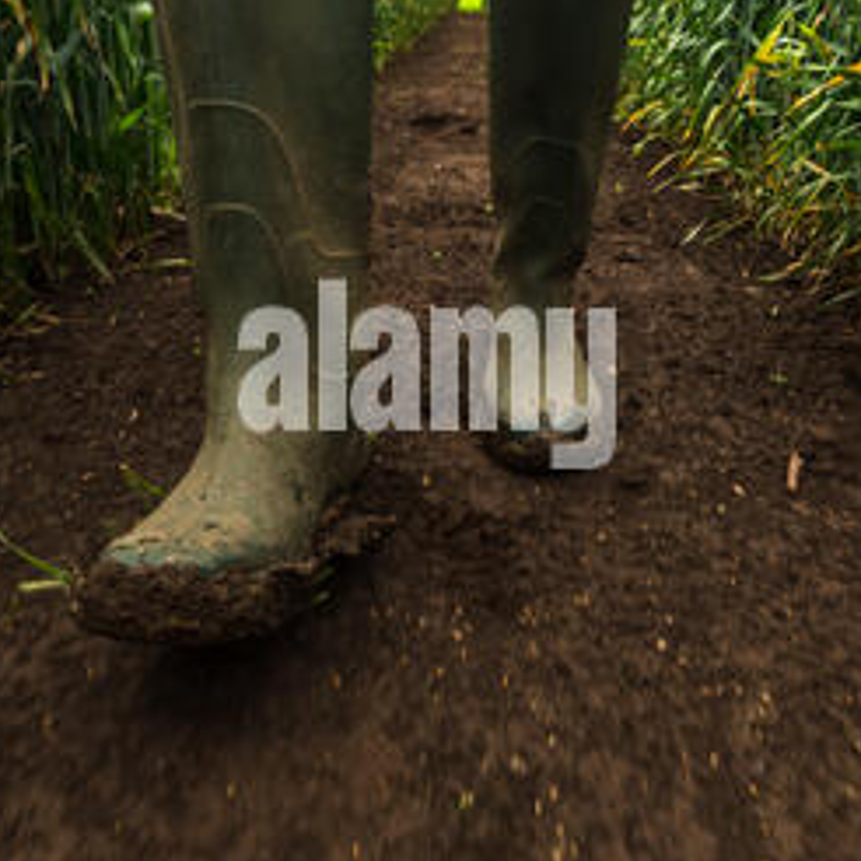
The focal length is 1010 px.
Prompt: The muddy rubber boot at (551, 159) is how far from the mud clump on boot at (222, 593) in mm?
Response: 425 millimeters.

Prompt: Which has the larger distance to the camera, the muddy rubber boot at (551, 159) or the mud clump on boot at (222, 593)?
Response: The muddy rubber boot.

